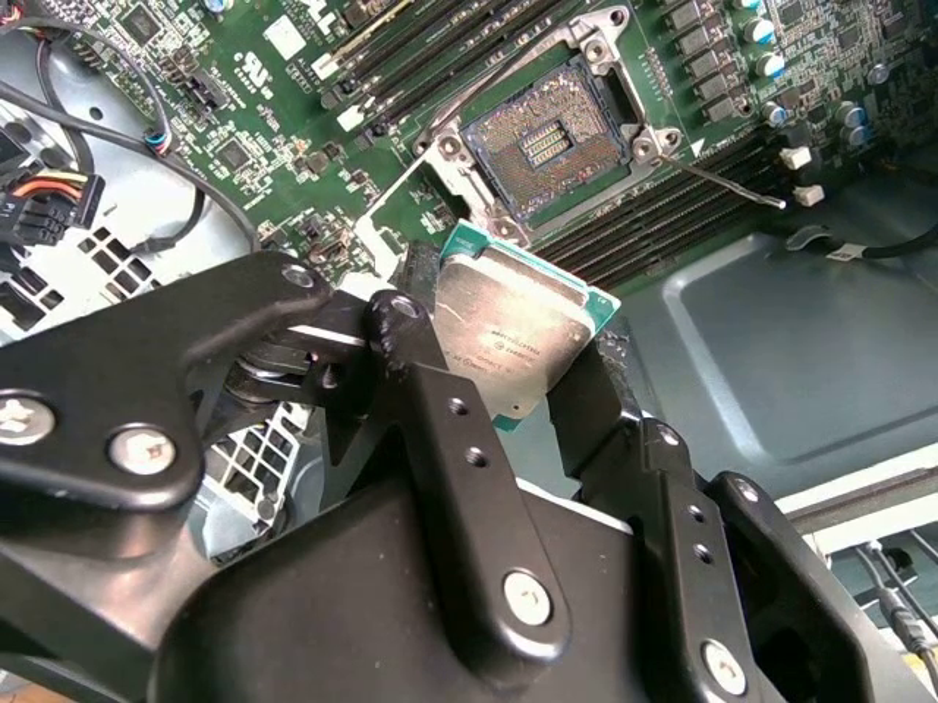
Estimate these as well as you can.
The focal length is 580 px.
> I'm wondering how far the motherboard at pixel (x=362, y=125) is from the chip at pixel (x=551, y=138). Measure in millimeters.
82
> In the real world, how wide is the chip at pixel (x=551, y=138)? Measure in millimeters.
59
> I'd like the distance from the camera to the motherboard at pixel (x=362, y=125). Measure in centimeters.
24.8
